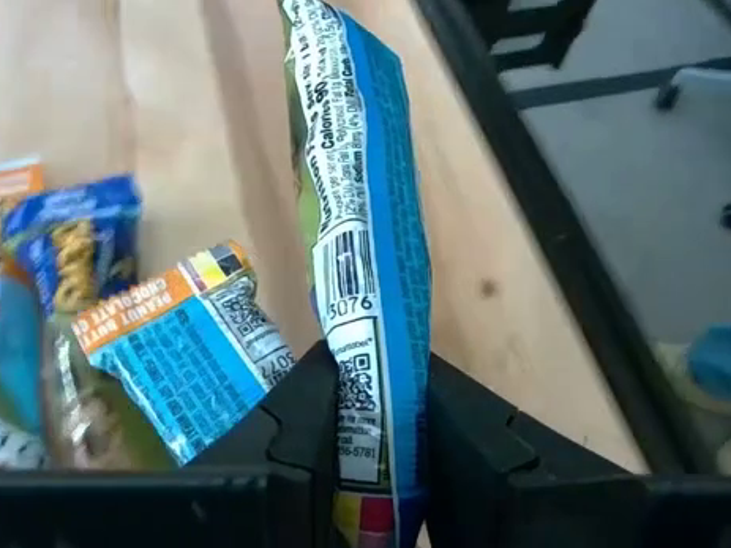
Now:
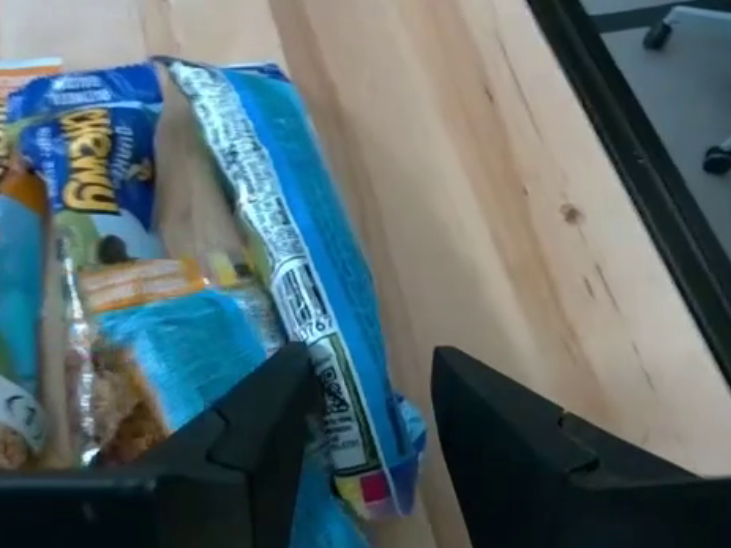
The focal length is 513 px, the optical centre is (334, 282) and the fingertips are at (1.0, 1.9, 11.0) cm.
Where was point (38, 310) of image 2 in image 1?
[39, 372]
